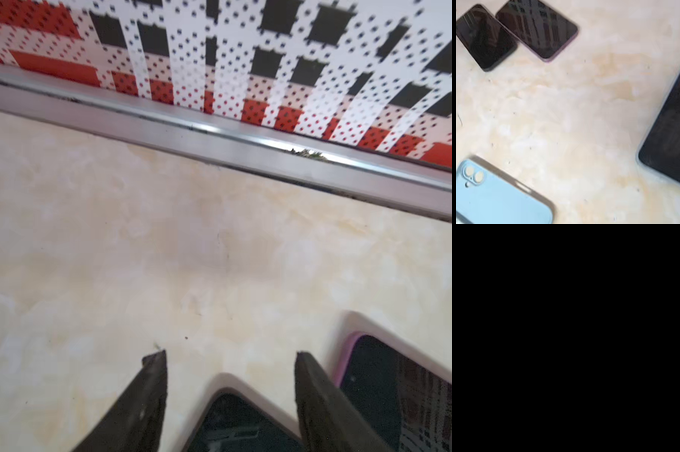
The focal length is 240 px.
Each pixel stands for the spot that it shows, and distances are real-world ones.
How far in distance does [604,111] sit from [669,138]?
7.6 cm

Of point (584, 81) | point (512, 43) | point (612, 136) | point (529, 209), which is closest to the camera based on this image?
point (529, 209)

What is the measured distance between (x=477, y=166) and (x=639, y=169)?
20.7 centimetres

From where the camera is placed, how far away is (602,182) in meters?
0.298

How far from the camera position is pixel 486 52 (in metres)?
0.393

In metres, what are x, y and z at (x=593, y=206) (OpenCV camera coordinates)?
(0.027, 0.103, 0.288)

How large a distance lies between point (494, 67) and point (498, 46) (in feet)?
0.115

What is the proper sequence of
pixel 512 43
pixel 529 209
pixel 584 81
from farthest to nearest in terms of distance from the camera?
pixel 512 43
pixel 584 81
pixel 529 209

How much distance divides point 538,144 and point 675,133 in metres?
0.157

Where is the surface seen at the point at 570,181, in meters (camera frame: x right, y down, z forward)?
(0.001, 0.081, 0.301)

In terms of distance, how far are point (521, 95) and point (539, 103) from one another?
0.107 ft

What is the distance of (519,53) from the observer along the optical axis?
39.1 cm

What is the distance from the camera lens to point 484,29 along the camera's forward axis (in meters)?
0.414

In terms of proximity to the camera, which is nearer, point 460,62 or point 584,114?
point 584,114

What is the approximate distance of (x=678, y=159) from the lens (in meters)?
0.294

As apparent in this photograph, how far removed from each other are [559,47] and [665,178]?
21.5 centimetres

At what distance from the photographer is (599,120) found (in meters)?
0.330

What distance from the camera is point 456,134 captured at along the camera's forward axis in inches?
13.65

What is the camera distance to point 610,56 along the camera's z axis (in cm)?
36.6

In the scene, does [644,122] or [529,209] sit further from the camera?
[644,122]

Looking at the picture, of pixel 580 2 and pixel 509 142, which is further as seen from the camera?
pixel 580 2

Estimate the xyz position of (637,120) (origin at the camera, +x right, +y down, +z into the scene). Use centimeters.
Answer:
(8.0, 1.1, 32.5)

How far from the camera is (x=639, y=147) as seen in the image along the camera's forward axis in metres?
0.309
